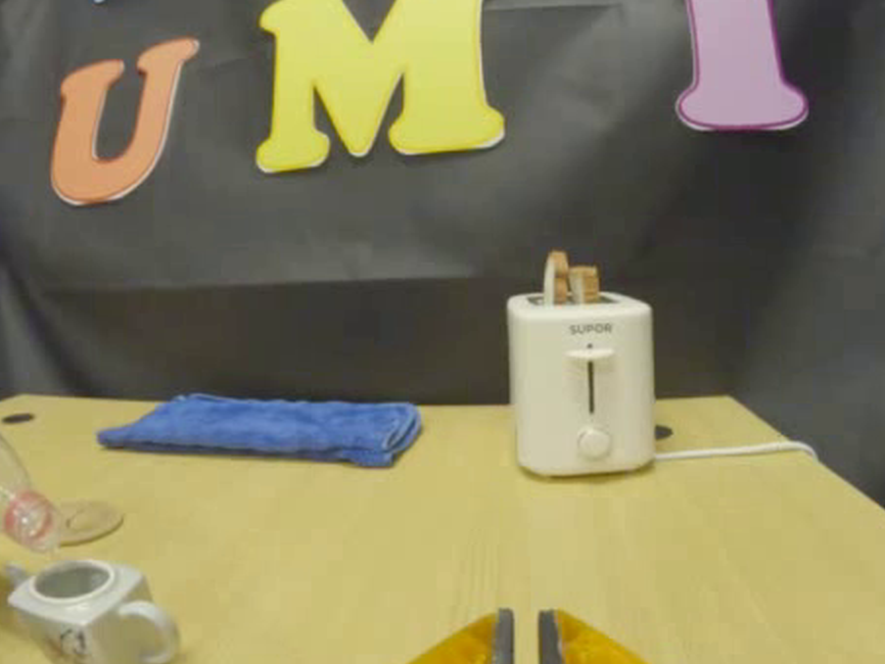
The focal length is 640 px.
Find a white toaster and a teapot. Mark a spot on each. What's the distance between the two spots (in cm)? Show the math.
White toaster: at (580, 384), depth ≈ 56.3 cm
Teapot: at (91, 619), depth ≈ 21.3 cm
Gap in the image plane ≈ 26.5 cm
Depth gap = 56.3 − 21.3 = 35.0 cm
Distance = √(gap in the image plane² + depth gap²) = √(26.5² + 35.0²) = 43.9 cm
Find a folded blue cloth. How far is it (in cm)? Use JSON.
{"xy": [263, 426], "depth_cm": 68.7}
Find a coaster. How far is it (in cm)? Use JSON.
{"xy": [91, 521], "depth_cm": 44.8}
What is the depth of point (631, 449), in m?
0.579
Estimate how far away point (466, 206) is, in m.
0.803
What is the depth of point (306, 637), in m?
0.314
